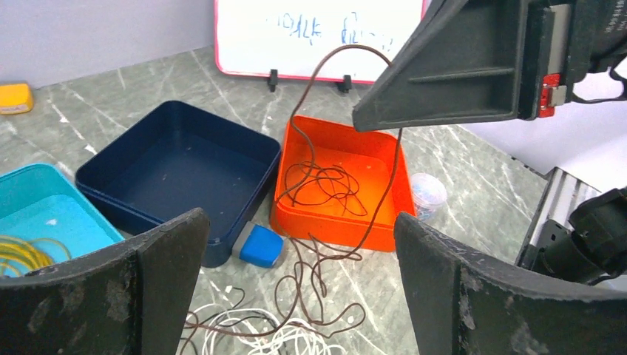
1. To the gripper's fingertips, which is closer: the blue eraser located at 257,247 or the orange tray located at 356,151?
the blue eraser
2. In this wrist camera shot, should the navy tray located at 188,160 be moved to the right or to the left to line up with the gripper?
right
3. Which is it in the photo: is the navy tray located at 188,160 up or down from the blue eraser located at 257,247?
up
